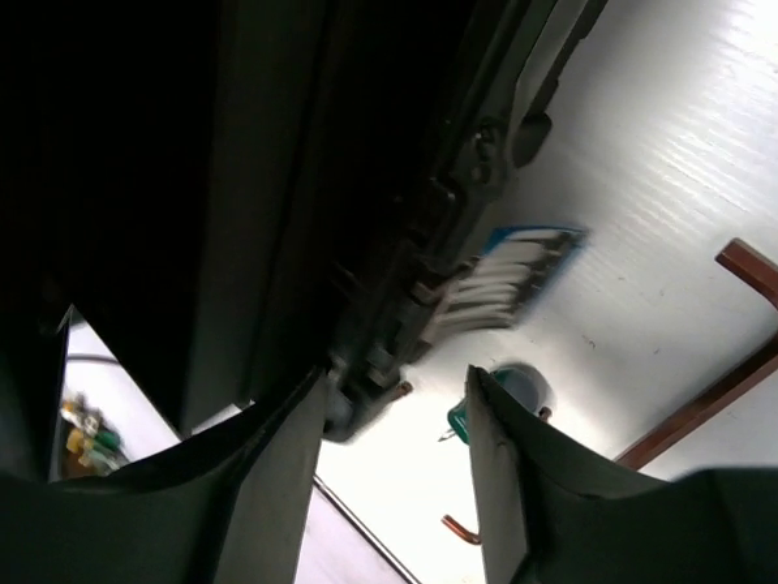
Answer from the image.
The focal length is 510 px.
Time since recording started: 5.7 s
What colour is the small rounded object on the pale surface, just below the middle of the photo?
Dark green
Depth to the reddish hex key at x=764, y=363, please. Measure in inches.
8.0
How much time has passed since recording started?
5.7 seconds have passed since recording started.
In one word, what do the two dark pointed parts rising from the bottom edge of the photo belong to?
Gripper
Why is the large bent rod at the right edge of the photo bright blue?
The large bent rod at the right edge is reddish brown, not bright blue.
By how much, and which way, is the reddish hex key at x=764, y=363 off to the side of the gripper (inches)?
right 5.7
